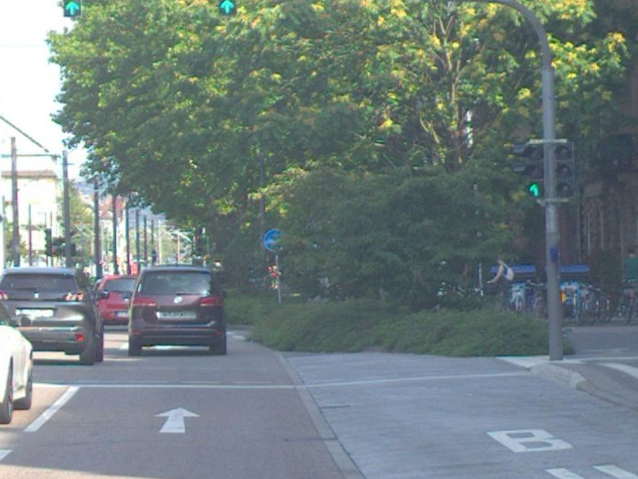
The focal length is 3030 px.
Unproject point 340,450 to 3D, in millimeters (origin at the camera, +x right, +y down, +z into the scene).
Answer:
(189, 1842, 26724)

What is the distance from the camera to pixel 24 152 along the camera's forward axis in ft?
248

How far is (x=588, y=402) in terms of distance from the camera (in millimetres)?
32190

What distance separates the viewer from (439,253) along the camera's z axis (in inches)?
2141

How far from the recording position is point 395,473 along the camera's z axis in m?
23.3

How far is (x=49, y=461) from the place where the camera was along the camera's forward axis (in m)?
24.8

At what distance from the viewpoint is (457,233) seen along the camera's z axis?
5513 centimetres

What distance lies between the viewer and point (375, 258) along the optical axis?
55.4 metres

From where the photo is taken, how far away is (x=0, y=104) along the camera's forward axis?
65787mm

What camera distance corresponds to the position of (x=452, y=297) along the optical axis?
55.1 metres
